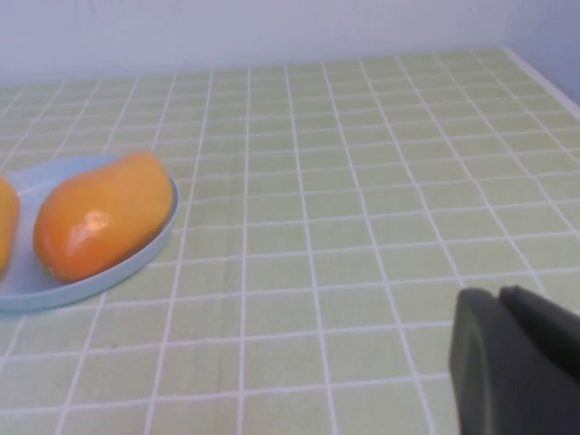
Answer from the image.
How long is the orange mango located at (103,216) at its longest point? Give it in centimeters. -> about 12.1 cm
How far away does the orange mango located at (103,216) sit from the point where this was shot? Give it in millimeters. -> about 382 mm
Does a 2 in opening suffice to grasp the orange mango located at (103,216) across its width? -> nope
